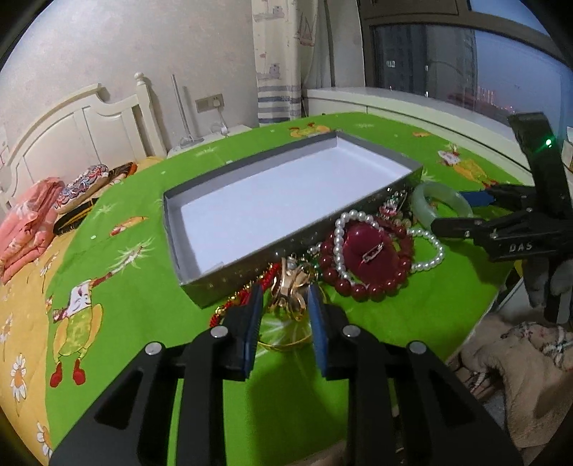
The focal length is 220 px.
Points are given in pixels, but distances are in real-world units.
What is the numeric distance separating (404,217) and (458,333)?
125 mm

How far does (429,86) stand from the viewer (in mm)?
675

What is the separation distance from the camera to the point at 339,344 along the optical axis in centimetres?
7.2

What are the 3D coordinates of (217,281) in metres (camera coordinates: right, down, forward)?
(-0.048, 0.032, 0.149)

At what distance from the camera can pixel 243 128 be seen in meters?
1.208

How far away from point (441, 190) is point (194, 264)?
0.899 ft

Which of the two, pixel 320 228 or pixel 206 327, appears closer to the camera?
pixel 206 327

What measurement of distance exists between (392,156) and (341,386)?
28.0cm

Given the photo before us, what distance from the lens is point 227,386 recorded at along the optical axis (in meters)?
0.112

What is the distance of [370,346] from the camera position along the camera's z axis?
0.066 m

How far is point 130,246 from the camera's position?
0.228 m

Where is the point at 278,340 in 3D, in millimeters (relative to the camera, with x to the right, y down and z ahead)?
(-5, 69, 134)

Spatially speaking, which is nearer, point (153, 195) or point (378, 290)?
point (378, 290)

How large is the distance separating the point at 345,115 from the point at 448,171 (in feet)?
1.315

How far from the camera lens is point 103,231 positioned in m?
0.266

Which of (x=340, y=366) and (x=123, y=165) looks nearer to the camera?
(x=340, y=366)

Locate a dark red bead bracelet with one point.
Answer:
(365,287)

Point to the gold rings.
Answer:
(290, 298)

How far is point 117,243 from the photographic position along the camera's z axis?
0.235m
